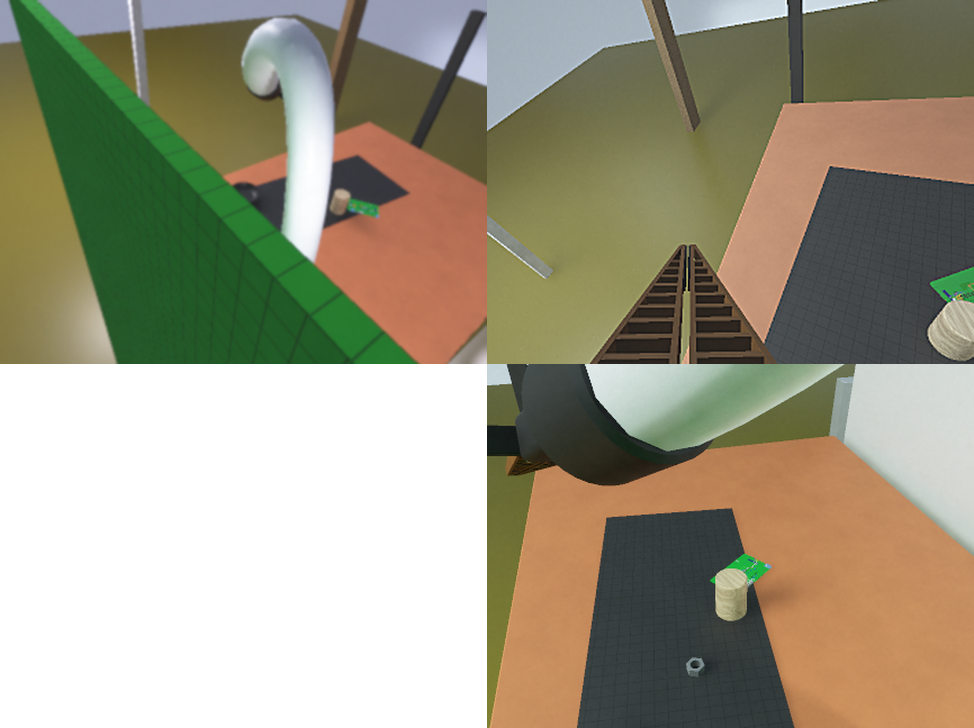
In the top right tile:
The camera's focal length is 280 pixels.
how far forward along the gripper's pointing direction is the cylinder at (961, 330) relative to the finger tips 10.5 centimetres
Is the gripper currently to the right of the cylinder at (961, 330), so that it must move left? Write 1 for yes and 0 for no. 0
